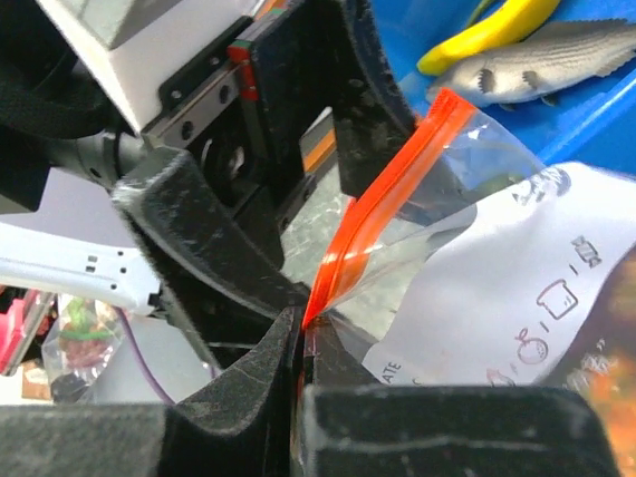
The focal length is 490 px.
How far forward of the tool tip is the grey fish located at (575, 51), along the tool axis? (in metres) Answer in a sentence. Looking down the gripper's axis, the fingertips are behind the grey fish located at (575, 51) by 0.28 metres.
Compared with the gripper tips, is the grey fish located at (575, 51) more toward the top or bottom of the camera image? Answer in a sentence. The grey fish located at (575, 51) is closer to the top edge than the gripper tips.
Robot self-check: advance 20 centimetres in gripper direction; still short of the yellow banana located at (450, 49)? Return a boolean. true
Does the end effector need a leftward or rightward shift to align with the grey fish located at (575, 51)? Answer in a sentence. Relative to the end effector, the grey fish located at (575, 51) falls on the right.
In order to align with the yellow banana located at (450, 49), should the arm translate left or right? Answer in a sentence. The yellow banana located at (450, 49) lies to the gripper's right.
